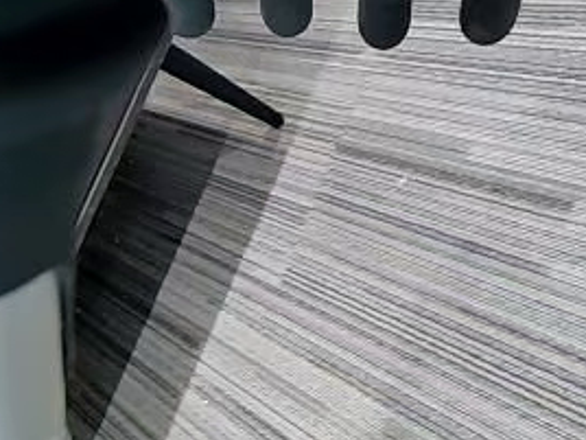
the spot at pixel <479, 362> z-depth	27 in
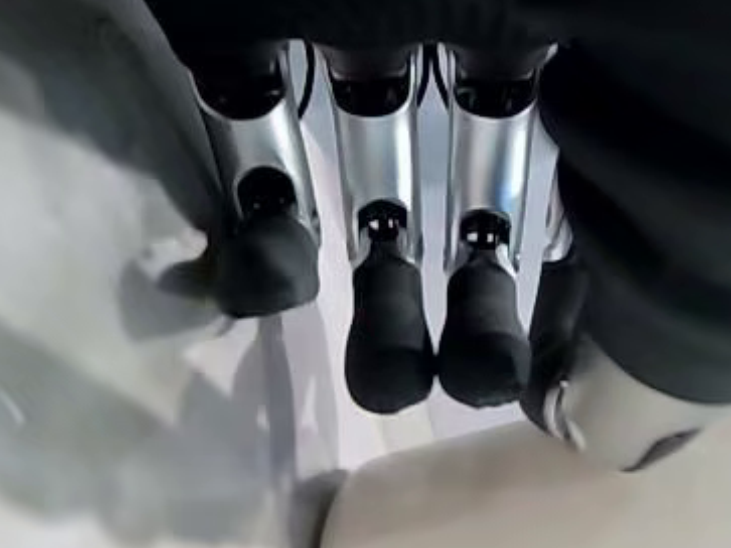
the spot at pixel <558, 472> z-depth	5 in
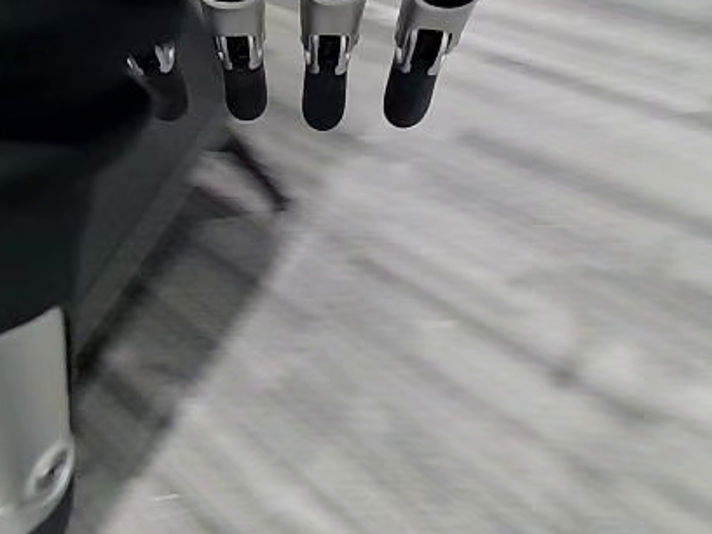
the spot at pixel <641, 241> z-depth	25 in
